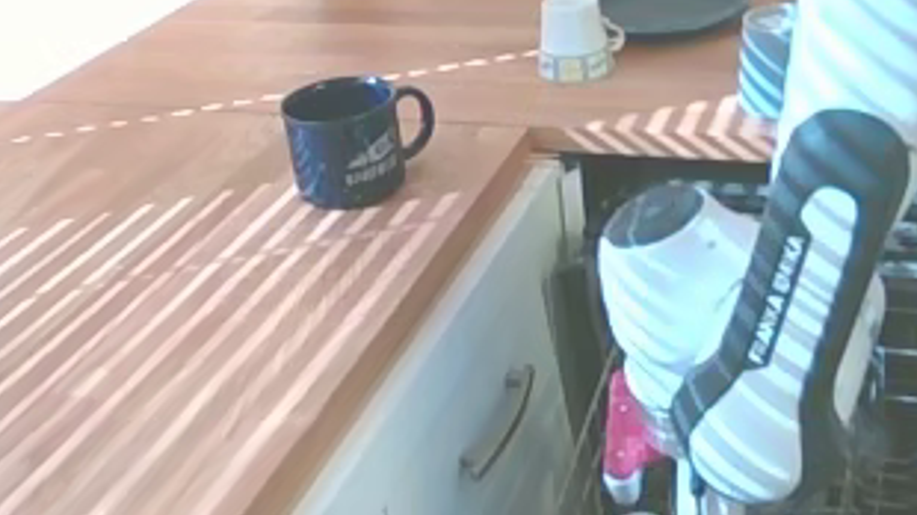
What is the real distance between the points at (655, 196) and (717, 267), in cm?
6.3
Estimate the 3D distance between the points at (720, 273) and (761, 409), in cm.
10.9
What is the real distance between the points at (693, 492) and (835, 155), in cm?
27.3
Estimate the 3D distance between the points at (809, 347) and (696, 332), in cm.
12.0
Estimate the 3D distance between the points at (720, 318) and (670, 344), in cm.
3.7
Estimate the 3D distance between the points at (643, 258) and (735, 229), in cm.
6.1
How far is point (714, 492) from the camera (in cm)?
76.1
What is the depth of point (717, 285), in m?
0.737
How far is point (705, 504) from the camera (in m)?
0.755
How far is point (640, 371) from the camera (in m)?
0.768
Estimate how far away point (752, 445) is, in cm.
65.6
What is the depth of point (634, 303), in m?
0.732
